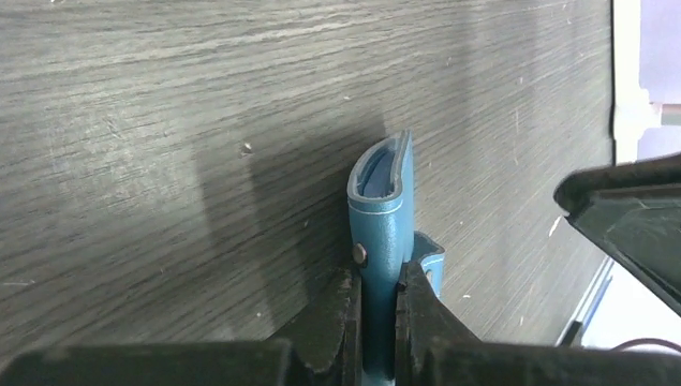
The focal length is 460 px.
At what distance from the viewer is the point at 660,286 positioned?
151 millimetres

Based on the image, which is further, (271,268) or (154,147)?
(271,268)

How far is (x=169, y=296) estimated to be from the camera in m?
0.123

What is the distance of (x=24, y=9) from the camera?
3.64 inches

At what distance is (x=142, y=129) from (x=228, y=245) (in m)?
0.040

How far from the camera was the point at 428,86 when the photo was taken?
0.659 ft

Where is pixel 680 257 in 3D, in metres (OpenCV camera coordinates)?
(0.118, 0.022, 0.148)

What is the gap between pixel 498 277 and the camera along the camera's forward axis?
0.994ft

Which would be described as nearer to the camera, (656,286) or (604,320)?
(656,286)

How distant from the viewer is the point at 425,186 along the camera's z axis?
0.212 m

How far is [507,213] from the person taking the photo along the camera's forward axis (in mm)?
298

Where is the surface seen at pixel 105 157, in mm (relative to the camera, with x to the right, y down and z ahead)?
(-51, -8, 107)

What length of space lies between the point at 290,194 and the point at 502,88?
0.166m

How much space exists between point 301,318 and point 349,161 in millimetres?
85

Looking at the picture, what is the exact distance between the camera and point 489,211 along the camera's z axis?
10.78 inches

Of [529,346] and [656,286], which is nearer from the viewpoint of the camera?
[529,346]

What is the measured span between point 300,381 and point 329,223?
0.127 meters

